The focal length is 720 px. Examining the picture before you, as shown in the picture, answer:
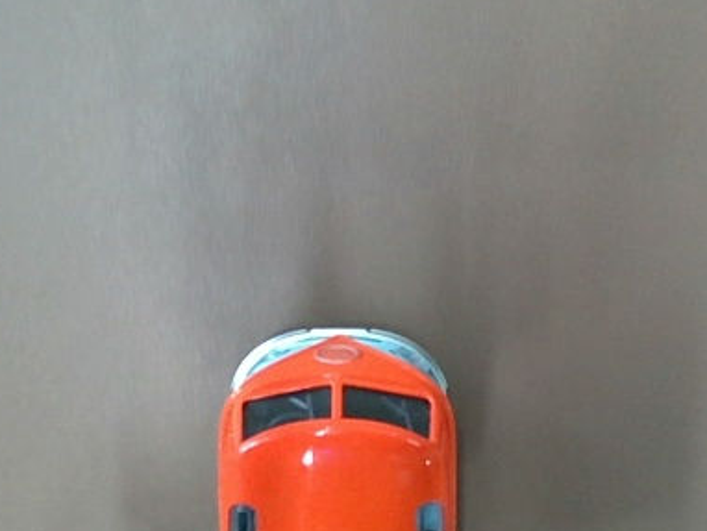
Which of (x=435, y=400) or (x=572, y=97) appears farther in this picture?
(x=572, y=97)

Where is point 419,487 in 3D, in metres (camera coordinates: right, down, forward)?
(0.012, 0.040, 0.125)

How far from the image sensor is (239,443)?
0.128 meters

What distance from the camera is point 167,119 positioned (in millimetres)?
167

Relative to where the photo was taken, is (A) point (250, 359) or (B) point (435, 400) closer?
(B) point (435, 400)

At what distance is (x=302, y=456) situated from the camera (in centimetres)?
12.2

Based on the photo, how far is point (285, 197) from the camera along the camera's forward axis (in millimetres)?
168

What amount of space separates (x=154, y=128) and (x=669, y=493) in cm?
15.2

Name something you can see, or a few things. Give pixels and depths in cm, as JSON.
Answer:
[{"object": "bus", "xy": [335, 481], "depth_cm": 12.1}]

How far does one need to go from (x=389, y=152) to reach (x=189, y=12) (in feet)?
0.180

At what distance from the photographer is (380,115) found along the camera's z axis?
16.8 centimetres

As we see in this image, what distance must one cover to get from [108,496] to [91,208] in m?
0.069

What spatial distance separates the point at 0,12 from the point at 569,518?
0.178m

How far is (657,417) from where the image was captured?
0.171m

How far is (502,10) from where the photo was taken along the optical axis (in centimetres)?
16.7

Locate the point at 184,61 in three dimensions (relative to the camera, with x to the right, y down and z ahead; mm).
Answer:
(-38, -46, 167)

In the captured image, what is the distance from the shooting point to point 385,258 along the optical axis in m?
0.169
